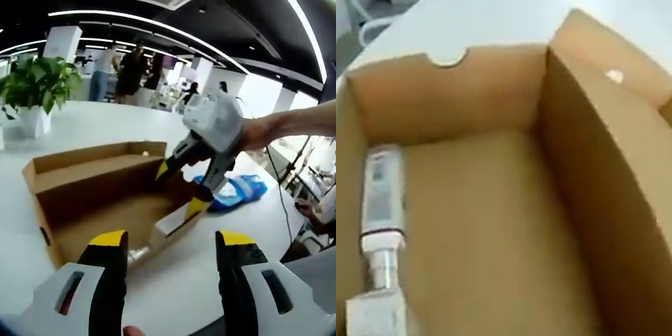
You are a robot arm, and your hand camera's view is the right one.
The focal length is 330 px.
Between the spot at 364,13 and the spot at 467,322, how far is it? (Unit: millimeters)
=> About 1432 mm.
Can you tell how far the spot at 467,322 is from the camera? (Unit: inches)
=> About 7.0 in.
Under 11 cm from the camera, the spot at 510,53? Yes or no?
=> No.
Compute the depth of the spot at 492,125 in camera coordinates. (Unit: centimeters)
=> About 28.2 cm.
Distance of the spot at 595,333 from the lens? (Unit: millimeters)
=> About 177 mm.
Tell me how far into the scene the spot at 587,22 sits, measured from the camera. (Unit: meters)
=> About 0.233 m.
